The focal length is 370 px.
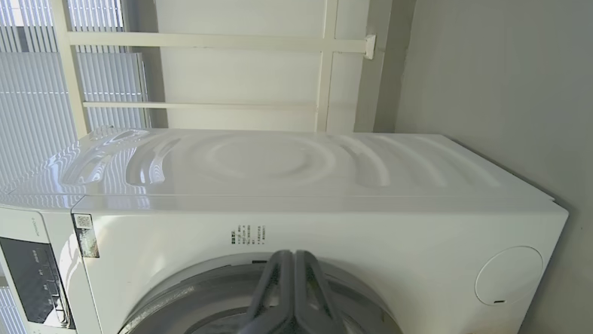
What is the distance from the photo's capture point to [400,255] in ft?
1.677

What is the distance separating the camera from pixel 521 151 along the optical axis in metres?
0.651

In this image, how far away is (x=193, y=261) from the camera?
48.4cm

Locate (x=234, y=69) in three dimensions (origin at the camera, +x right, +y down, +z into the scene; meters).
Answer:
(-0.202, -0.313, 1.222)

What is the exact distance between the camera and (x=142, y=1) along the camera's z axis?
1.126 m

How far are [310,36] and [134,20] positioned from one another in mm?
539

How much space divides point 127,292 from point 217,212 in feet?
0.582

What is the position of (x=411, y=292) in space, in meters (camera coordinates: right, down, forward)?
(0.170, 0.186, 0.540)

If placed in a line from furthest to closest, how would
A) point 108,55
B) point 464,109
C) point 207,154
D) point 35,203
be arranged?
1. point 108,55
2. point 464,109
3. point 207,154
4. point 35,203

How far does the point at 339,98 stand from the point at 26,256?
104.7 centimetres

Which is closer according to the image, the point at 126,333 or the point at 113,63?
the point at 126,333

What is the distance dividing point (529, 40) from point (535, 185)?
242 millimetres

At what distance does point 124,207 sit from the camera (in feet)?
1.468

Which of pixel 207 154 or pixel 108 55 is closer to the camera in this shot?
pixel 207 154

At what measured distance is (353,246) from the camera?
497mm

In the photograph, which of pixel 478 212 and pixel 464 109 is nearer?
pixel 478 212

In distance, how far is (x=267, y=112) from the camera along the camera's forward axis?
127.7 cm

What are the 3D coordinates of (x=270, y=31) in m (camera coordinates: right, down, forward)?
(-0.082, -0.423, 1.195)

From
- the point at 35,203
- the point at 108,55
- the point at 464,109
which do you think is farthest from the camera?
the point at 108,55

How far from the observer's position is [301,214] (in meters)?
0.469

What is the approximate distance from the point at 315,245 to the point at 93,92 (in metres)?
1.022

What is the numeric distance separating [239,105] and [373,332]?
917 mm

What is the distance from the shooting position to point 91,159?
1.842 ft
